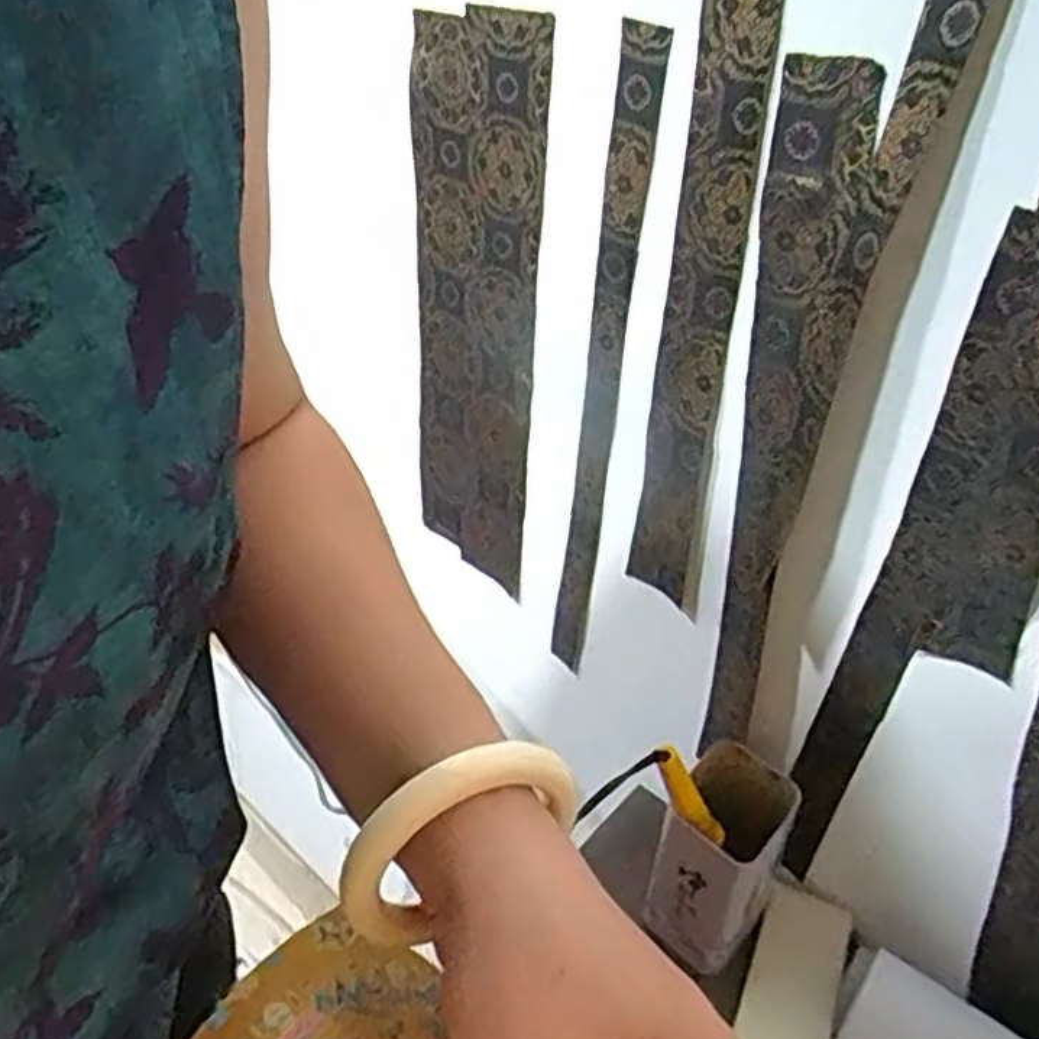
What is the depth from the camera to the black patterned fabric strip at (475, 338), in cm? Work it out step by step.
Edge pixels: (486, 4), (452, 545)
True size across the line of sight ~ 36.6 cm
Size in pixels = sqrt((486 - 452)**2 + (545 - 4)**2) = 542 px
Focal length ~ 870 px
Distance from the camera = focal length * true size / size in pixels = 870 * 36.6 / 542 = 58.7 cm
